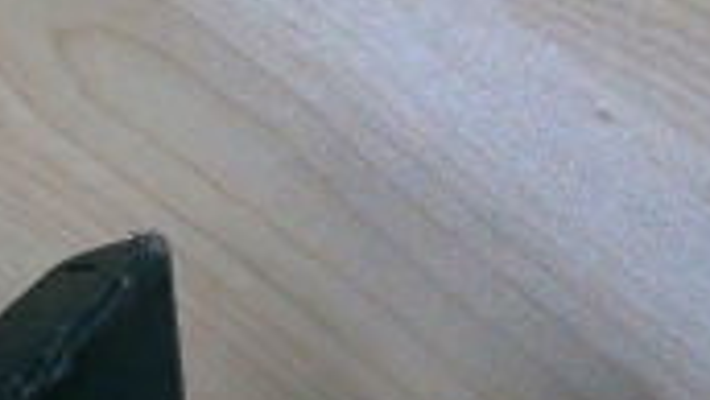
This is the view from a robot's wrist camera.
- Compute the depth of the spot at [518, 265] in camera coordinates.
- 127 millimeters
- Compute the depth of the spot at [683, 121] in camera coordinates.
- 133 millimeters
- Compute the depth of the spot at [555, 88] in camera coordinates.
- 135 millimeters
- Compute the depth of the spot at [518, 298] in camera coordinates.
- 125 millimeters
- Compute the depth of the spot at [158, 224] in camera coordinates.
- 129 millimeters
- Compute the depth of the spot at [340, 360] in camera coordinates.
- 123 millimeters
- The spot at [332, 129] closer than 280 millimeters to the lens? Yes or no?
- Yes
